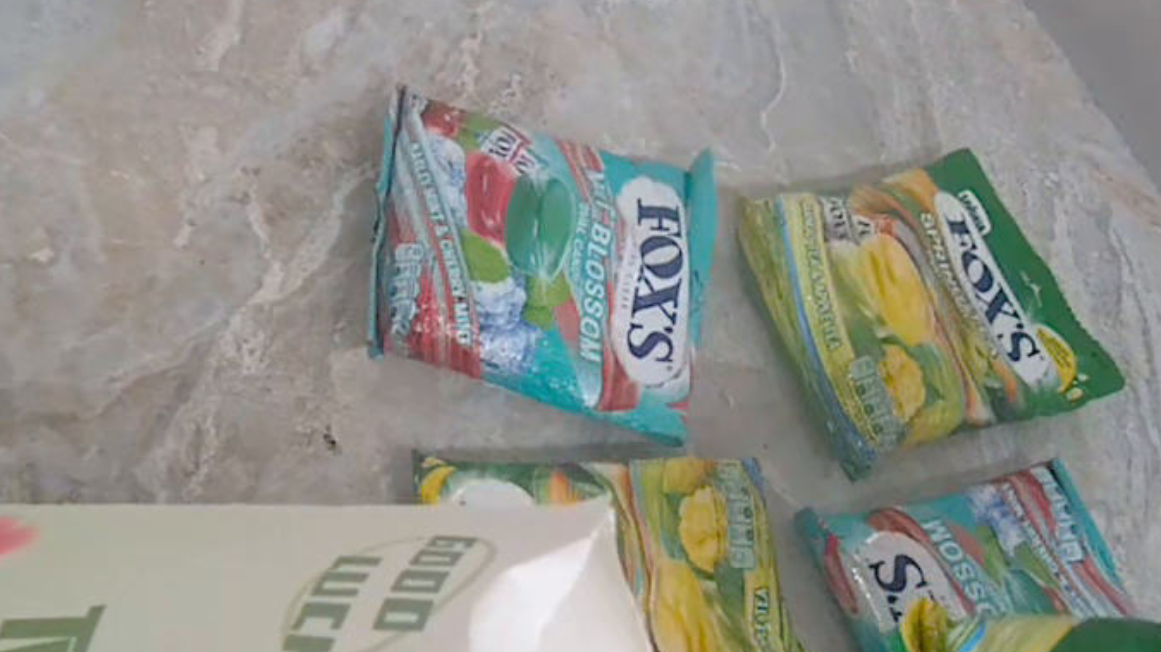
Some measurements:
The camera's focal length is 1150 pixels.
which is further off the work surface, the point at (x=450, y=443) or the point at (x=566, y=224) It's the point at (x=566, y=224).
